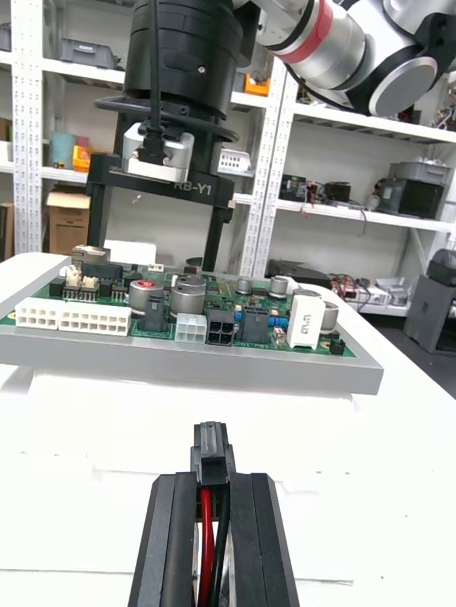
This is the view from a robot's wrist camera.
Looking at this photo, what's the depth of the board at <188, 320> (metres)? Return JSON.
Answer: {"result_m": 0.198}
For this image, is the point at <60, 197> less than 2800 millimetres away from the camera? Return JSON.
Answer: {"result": true}
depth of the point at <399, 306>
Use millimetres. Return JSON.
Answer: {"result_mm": 2712}
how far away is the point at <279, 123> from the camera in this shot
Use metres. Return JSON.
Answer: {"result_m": 2.278}
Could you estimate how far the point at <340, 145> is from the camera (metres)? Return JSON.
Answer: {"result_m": 2.784}
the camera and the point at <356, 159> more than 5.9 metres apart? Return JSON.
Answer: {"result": false}
